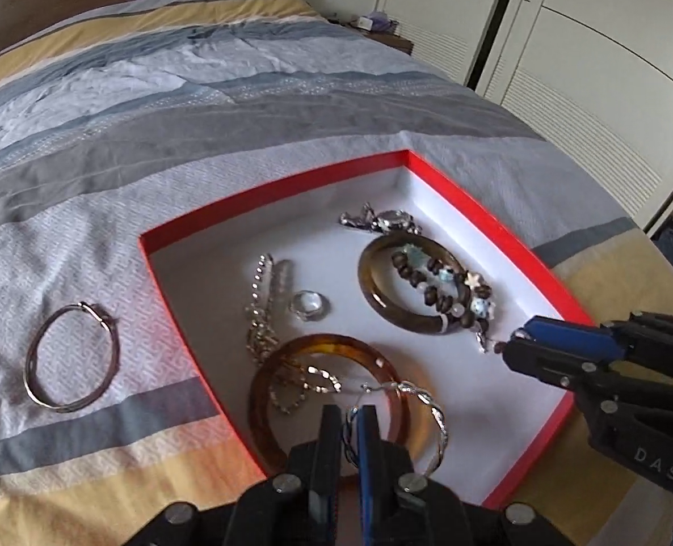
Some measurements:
The depth at the spot at [414, 262] is 22.6 cm.
The depth of the spot at [403, 144] is 33.6 cm.
Between the spot at [539, 283] and the spot at [91, 114], the greater distance from the camera belongs to the spot at [91, 114].
Relative to the camera, the spot at [356, 305] sits at a depth of 20.2 cm.
Measured point to point, the spot at [414, 262] and the spot at [539, 283] are 8.8 cm apart.
Relative to the camera, the spot at [404, 503] sits at a depth of 6.6 cm.
From where the picture was taken, the spot at [281, 288] is about 20.1 cm away.
